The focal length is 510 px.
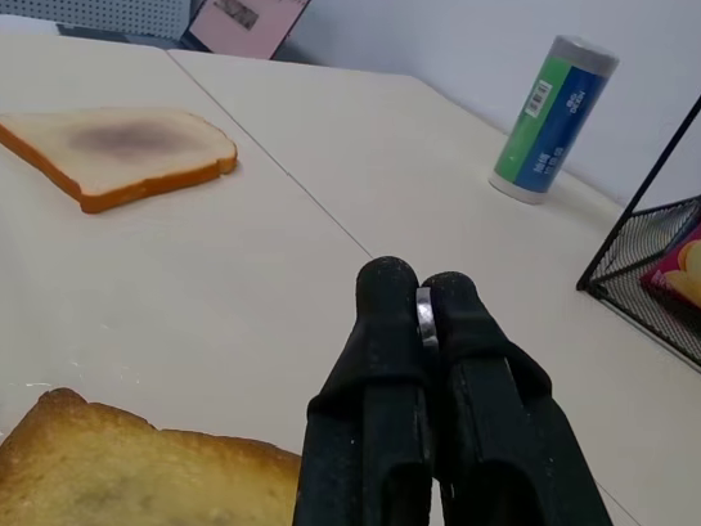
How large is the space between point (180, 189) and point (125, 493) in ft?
0.718

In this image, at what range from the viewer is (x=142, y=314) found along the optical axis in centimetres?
23.1

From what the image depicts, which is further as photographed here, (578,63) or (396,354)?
(578,63)

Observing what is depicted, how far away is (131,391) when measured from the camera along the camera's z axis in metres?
0.197

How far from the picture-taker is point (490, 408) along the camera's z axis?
6.2 cm

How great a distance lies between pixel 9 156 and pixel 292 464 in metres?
0.264

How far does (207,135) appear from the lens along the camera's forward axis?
1.236 feet

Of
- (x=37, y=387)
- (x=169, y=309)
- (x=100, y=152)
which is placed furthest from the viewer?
(x=100, y=152)

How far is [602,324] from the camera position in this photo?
339 mm

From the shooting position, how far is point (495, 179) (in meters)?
0.494

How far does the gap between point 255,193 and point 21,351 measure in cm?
18.7

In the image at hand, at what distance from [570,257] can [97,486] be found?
37.2cm

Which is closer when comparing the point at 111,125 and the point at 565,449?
the point at 565,449

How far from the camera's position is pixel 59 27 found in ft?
3.121

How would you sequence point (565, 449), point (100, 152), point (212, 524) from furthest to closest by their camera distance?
1. point (100, 152)
2. point (212, 524)
3. point (565, 449)

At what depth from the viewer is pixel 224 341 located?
0.761 ft

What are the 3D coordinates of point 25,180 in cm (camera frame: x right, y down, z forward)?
(-18.3, -4.6, 29.1)

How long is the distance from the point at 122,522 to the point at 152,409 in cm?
5.6

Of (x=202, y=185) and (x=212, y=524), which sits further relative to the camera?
(x=202, y=185)

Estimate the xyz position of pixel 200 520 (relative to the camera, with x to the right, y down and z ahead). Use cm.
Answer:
(-4.3, 7.3, 14.6)

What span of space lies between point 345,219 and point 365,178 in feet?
0.265

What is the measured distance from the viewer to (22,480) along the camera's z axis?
5.64 inches

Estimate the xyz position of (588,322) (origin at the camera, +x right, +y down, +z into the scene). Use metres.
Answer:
(0.160, 0.040, 0.338)
